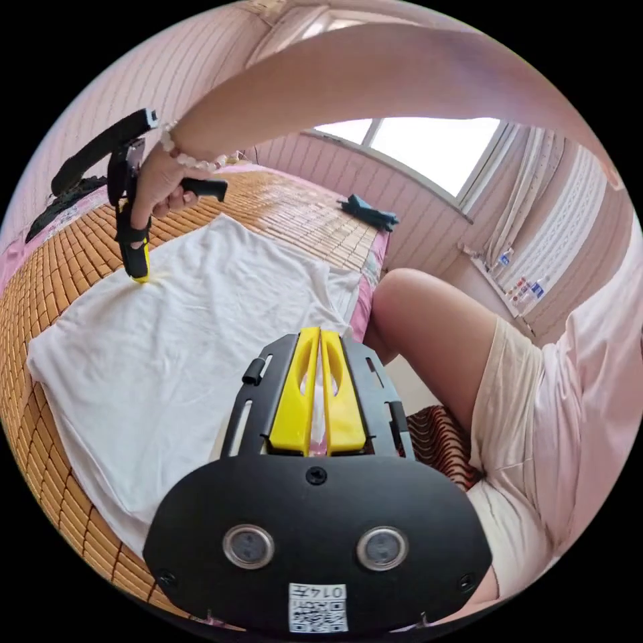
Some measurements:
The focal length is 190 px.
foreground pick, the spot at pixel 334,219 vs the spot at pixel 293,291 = spot at pixel 293,291
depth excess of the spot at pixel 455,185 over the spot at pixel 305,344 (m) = 1.173
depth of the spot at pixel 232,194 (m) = 0.533
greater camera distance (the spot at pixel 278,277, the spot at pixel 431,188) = spot at pixel 431,188
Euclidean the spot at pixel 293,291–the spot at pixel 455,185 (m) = 2.161
